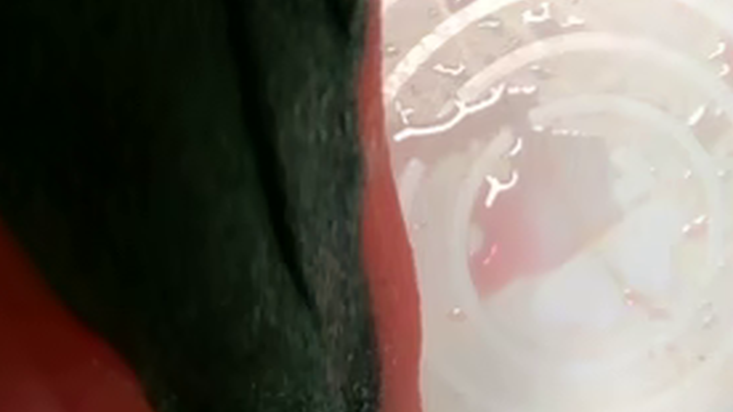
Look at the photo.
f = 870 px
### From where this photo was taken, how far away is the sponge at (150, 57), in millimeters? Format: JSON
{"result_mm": 86}

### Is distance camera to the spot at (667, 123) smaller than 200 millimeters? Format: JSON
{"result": true}

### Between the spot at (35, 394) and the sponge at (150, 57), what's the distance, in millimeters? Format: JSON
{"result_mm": 41}

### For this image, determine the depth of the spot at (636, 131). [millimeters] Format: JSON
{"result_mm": 106}

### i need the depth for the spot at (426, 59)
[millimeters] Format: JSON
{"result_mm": 99}

